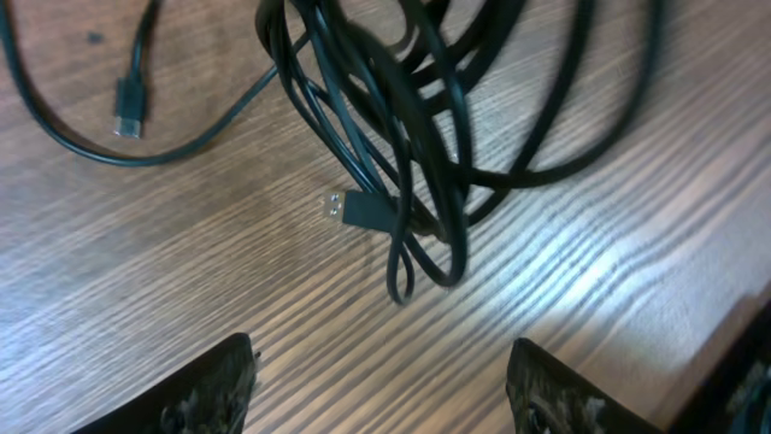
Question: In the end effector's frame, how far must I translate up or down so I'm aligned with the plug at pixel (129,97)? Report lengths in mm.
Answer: 47 mm up

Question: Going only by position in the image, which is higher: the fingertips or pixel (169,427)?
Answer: the fingertips

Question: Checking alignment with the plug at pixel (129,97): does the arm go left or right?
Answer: left

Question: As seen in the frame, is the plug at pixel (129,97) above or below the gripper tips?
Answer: above

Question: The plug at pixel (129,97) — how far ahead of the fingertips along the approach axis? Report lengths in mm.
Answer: 95 mm

